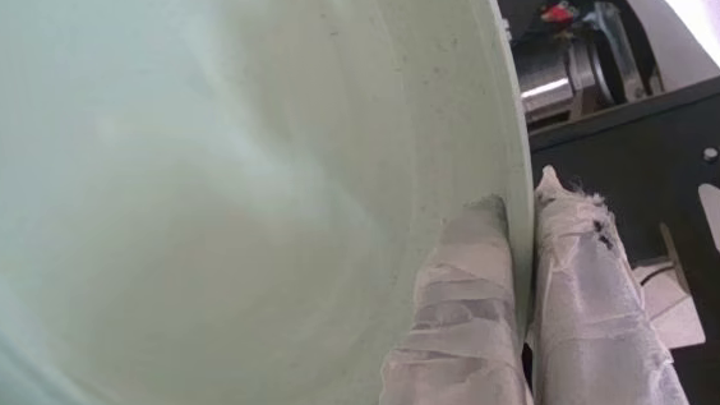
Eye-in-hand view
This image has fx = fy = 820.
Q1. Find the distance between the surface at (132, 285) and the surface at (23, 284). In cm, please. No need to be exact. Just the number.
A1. 3

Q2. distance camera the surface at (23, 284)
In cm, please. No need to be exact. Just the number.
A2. 23

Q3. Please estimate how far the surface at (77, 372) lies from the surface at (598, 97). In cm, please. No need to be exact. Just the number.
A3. 80

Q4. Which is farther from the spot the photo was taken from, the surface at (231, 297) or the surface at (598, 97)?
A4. surface at (598, 97)

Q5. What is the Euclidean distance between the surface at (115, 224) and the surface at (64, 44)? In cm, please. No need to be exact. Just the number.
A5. 5

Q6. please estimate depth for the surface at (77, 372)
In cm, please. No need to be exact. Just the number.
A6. 22

